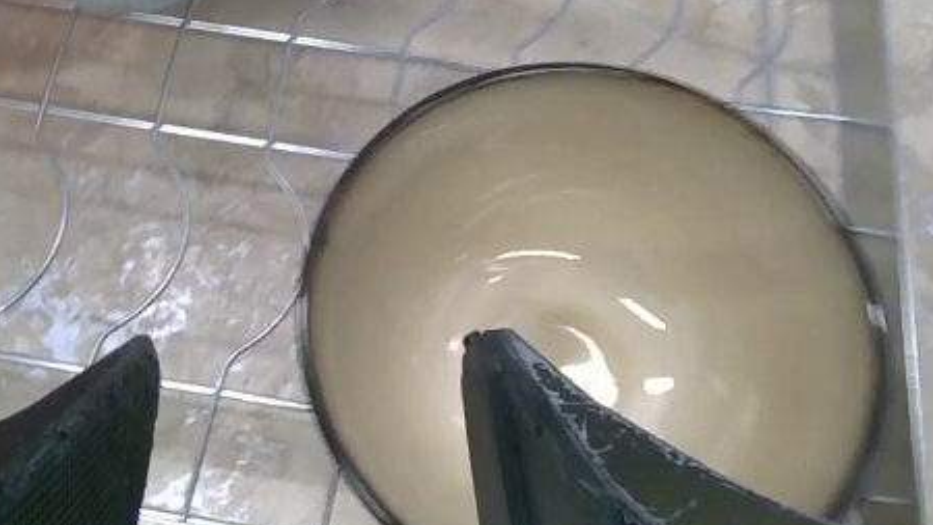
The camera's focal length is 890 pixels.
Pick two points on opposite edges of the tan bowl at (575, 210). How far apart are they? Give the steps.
Real size ≈ 12.8 cm
Opposite edges: (305, 370), (852, 251)
Size in the image = sqrt((852 - 305)^2 + (370 - 251)^2) = 560 px
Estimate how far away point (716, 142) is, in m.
0.216
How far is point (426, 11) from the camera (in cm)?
36.5
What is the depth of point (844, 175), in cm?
34.0
